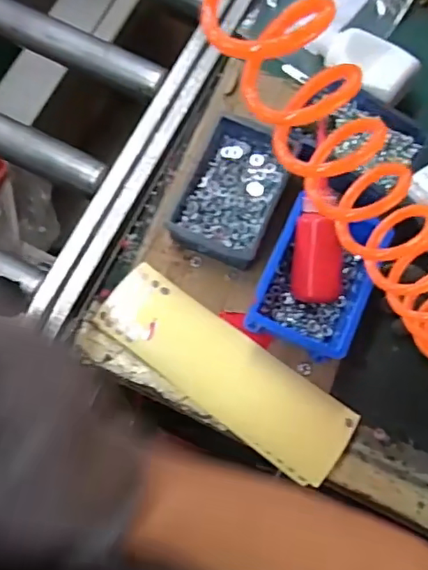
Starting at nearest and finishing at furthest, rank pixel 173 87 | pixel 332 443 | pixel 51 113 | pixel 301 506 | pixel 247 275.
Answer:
pixel 301 506 < pixel 332 443 < pixel 247 275 < pixel 173 87 < pixel 51 113

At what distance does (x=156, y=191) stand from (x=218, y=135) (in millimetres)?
89

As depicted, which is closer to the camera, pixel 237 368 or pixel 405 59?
pixel 237 368

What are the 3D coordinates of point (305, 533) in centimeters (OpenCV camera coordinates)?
(4.7, 12.8, 28.0)

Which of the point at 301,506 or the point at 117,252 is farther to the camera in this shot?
the point at 117,252

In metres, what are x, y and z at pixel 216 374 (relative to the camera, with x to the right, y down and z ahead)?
(0.002, 0.089, 0.537)

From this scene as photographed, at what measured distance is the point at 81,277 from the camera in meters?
0.583

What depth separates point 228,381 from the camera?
0.537 m

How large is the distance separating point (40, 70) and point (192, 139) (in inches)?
16.79

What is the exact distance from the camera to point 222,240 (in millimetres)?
549

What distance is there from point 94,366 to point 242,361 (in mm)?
145

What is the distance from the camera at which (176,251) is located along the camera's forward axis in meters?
0.571

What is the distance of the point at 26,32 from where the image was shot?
68.8 cm

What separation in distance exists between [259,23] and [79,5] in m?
0.434

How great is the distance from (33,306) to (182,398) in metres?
0.185

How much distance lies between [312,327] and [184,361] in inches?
5.22

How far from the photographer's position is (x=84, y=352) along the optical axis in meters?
0.527

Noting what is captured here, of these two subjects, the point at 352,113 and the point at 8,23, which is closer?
the point at 352,113

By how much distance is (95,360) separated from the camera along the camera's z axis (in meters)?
0.530

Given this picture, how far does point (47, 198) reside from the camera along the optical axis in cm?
92.1

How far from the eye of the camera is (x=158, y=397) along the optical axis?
535 mm

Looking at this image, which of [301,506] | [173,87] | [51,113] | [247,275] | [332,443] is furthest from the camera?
[51,113]

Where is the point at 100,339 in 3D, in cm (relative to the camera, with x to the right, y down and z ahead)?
(-11.4, 5.4, 54.2)
